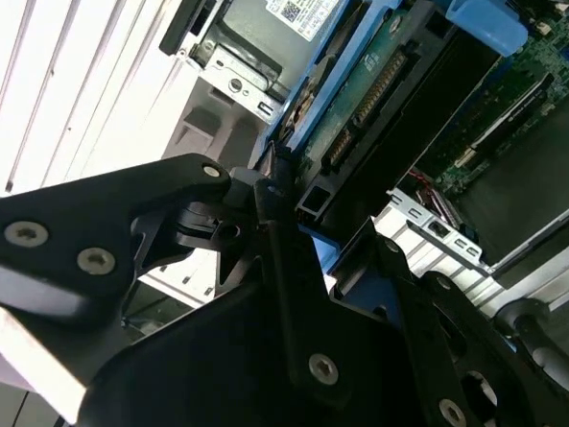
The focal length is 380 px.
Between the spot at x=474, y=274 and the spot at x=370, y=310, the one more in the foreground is the spot at x=370, y=310.
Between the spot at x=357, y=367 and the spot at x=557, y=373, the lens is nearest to the spot at x=357, y=367.
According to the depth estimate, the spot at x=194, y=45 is 25.8 centimeters from the camera.
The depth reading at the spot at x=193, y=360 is 6.3 centimeters.
